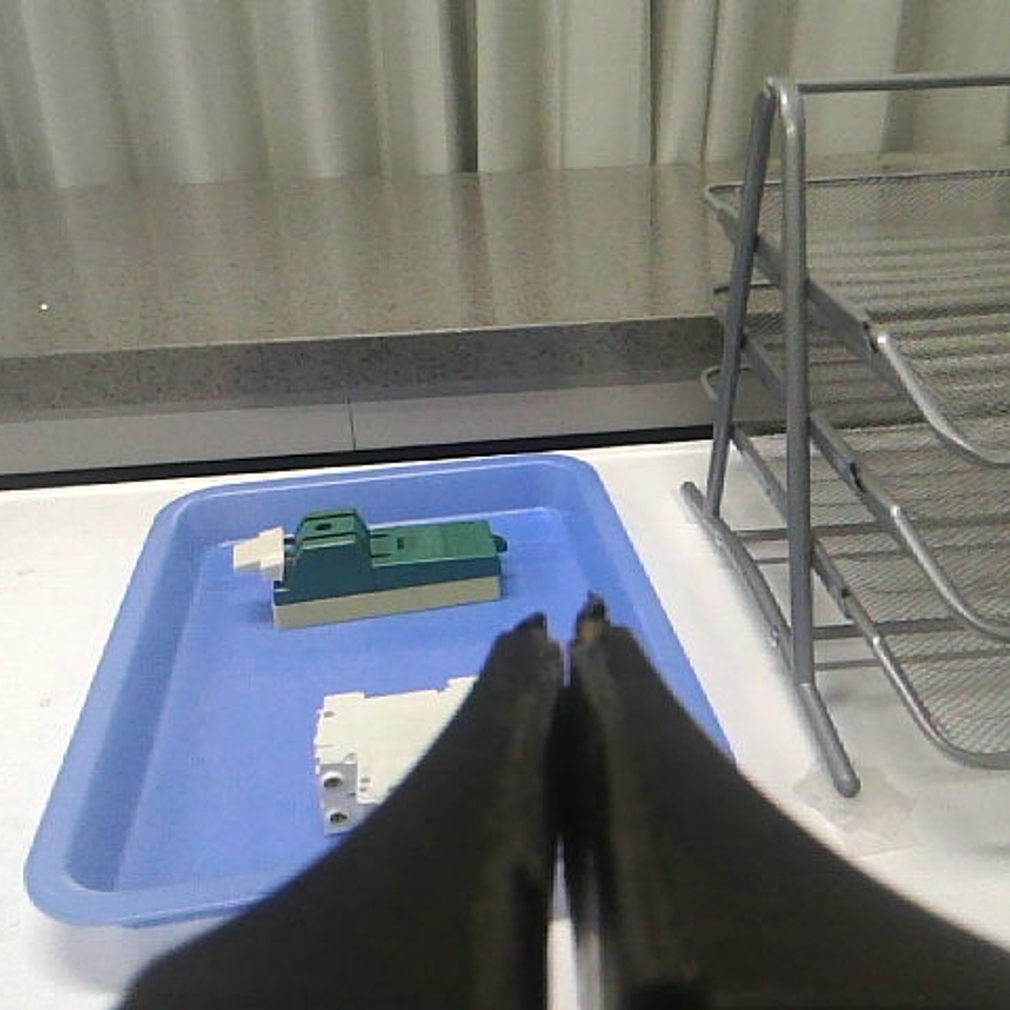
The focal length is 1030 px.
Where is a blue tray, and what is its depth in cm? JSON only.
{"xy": [184, 800], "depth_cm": 42.9}
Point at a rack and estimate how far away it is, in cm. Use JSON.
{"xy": [945, 325], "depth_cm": 47.0}
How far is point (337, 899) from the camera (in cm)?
6.7
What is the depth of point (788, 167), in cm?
42.3
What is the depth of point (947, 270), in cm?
54.6
